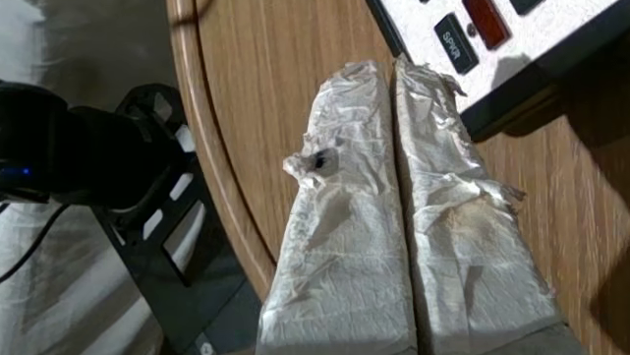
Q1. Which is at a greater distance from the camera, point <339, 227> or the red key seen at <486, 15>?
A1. red key seen at <486, 15>

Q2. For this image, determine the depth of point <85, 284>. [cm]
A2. 85.9

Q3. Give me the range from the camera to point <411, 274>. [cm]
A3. 8.4

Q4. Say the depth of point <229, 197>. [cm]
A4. 32.0

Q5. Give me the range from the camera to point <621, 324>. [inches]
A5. 7.1

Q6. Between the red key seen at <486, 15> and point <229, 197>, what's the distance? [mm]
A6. 196

